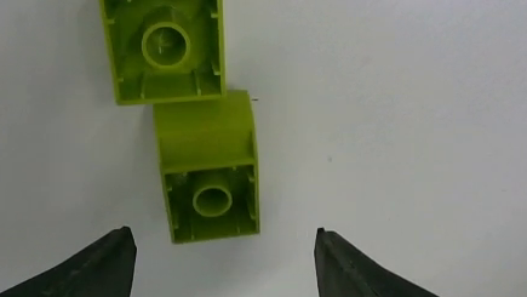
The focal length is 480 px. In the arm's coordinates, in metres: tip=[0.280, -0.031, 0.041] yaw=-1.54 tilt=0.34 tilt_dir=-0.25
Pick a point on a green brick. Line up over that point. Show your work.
Green brick: pixel (162, 21)
Spot straight below the gripper: (219, 205)
Offset right in the image ≈ -0.013 m
Offset up in the image ≈ 0.063 m
Image right, in the arm's axes = (cos(yaw), sin(yaw)) = (cos(-1.54), sin(-1.54)) = (0.031, -1.000)
Image up, in the arm's axes = (-sin(yaw), cos(yaw)) = (1.000, 0.031)
Move = offset right * image right + offset up * image up = -0.013 * (0.031, -1.000) + 0.063 * (1.000, 0.031) = (0.063, 0.015) m
Goal = tip + move = (0.280, -0.031) + (0.063, 0.015) = (0.343, -0.016) m
Length of the move = sqrt(0.063^2 + 0.015^2) = 0.065 m
Already lined up (within 0.02 m)? 0.065 >= 0.02, so no
